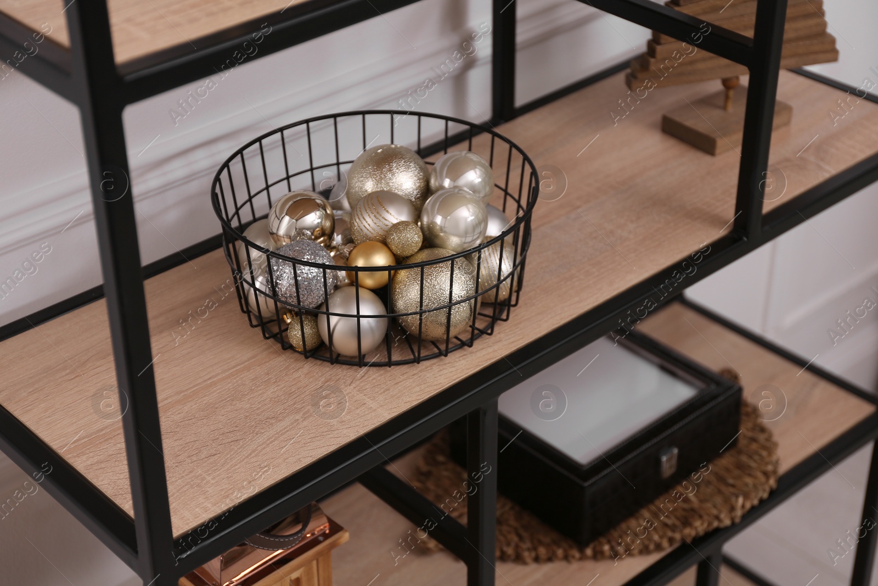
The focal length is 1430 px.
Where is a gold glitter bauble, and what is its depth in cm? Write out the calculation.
Pixel: (434, 295)
Edge pixels: (426, 339), (444, 249)
Size in pixels = √((444 - 426)² + (339 - 249)²) = 92 px
Real size ≈ 7.2 cm
Distance from the camera = focal length × real size / size in pixels = 1430 × 7.2 / 92 = 111.9 cm
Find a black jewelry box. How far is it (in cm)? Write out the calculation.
Pixel: (608, 432)
Edge pixels: (461, 464), (740, 388)
Size in pixels = √((740 - 461)² + (464 - 388)²) = 289 px
Real size ≈ 29.7 cm
Distance from the camera = focal length × real size / size in pixels = 1430 × 29.7 / 289 = 147.0 cm
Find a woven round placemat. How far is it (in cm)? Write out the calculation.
Pixel: (628, 537)
Edge pixels: (422, 540), (775, 485)
Size in pixels = √((775 - 422)² + (540 - 485)²) = 357 px
Real size ≈ 36.3 cm
Distance from the camera = focal length × real size / size in pixels = 1430 × 36.3 / 357 = 145.4 cm
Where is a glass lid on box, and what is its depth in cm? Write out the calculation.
Pixel: (595, 399)
Edge pixels: (503, 414), (698, 386)
Size in pixels = √((698 - 503)² + (414 - 386)²) = 197 px
Real size ≈ 20.6 cm
Distance from the camera = focal length × real size / size in pixels = 1430 × 20.6 / 197 = 149.5 cm
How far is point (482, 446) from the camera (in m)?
1.154
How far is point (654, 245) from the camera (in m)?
1.231
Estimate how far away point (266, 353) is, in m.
1.137
